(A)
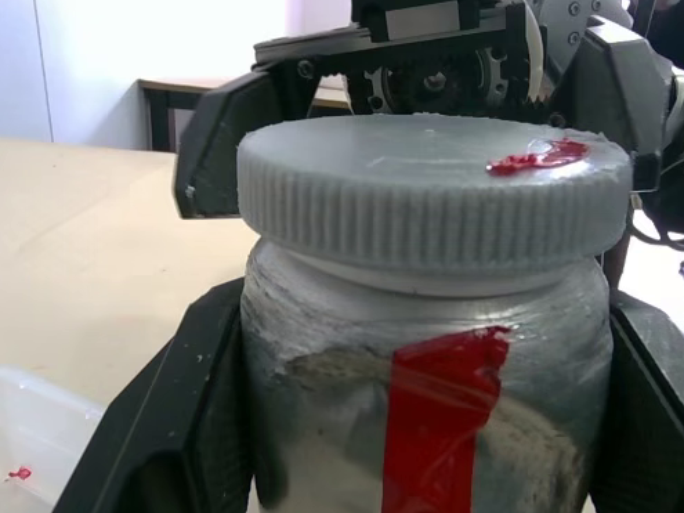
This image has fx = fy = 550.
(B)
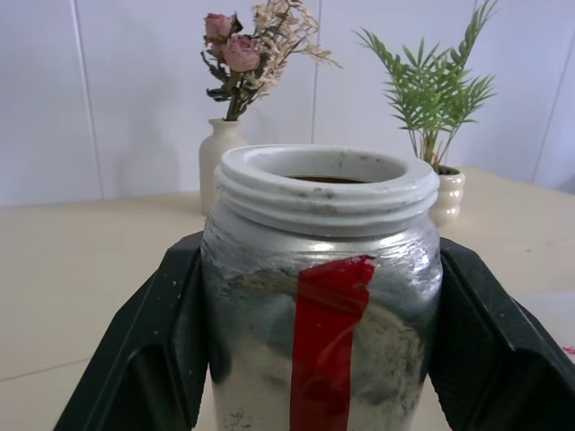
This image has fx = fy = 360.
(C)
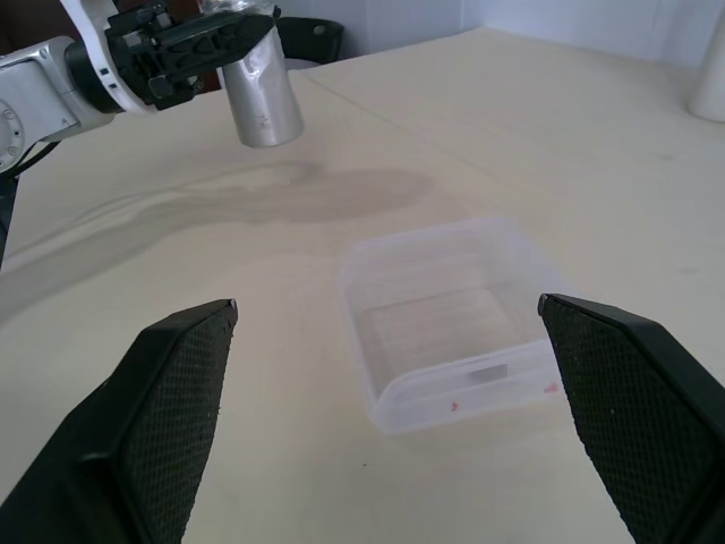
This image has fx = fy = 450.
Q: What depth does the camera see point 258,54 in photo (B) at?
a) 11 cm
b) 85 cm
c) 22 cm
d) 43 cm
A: d)
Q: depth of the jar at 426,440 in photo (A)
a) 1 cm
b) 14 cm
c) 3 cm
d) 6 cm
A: d)
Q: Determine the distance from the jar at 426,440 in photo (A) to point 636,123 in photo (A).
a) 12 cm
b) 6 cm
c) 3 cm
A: b)
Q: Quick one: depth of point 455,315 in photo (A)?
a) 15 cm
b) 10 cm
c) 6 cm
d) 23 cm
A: c)
